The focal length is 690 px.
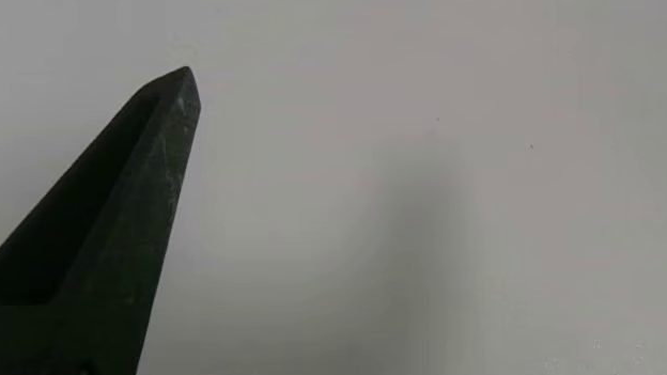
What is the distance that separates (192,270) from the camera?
23.0cm

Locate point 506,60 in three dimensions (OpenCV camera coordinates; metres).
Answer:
(0.063, -0.046, 0.241)

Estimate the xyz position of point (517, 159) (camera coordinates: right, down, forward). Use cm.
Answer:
(6.3, -0.9, 22.8)

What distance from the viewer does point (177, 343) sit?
0.223 m

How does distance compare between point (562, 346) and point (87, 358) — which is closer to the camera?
point (87, 358)

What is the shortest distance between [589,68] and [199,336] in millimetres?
159

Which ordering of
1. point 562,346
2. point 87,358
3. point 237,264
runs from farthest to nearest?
point 237,264
point 562,346
point 87,358

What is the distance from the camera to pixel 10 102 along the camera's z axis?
0.261 metres

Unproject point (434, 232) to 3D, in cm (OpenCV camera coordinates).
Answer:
(3.3, 1.4, 22.3)

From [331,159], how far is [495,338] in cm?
7.9

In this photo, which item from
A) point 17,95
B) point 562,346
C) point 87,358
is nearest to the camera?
point 87,358

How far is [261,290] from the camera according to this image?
22.5 centimetres

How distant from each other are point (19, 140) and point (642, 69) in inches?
8.77

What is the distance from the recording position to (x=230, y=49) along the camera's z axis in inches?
10.12

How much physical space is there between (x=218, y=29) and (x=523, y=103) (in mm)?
117

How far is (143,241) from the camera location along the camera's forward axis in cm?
10.0

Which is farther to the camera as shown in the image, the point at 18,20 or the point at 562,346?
the point at 18,20

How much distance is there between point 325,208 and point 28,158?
0.107 metres

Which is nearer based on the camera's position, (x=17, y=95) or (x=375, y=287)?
(x=375, y=287)

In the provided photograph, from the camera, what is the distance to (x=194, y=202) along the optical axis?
9.36 inches

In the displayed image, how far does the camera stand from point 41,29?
0.890 ft

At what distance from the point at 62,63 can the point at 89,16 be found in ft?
0.071

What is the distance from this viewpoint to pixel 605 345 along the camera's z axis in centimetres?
20.4
